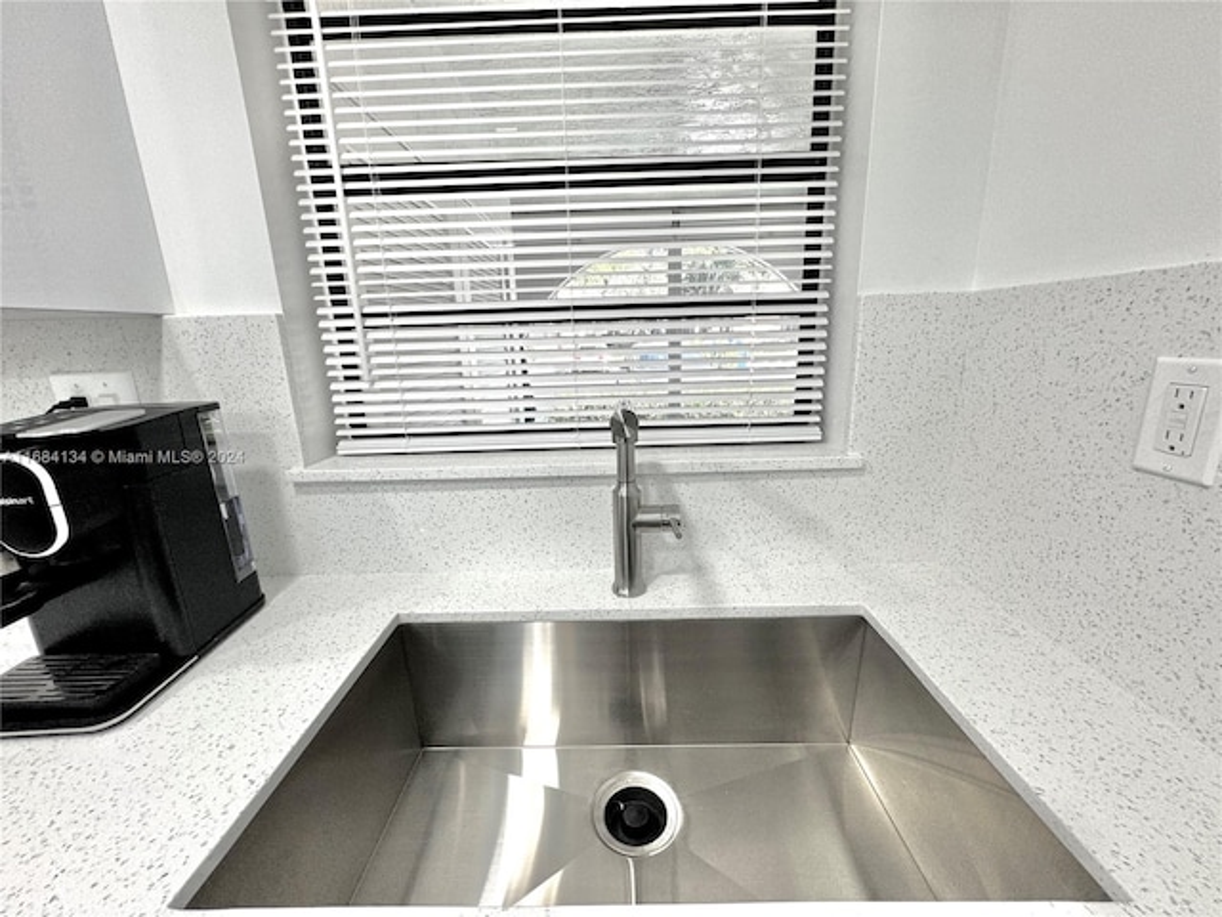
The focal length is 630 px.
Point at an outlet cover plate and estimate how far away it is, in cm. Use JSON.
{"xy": [96, 388], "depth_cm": 84.2}
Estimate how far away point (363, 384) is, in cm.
96.4
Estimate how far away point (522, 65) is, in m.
0.87
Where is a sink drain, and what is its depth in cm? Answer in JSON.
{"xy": [636, 814], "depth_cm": 76.7}
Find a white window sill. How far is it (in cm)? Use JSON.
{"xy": [568, 463], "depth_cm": 93.0}
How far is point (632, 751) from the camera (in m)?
0.87
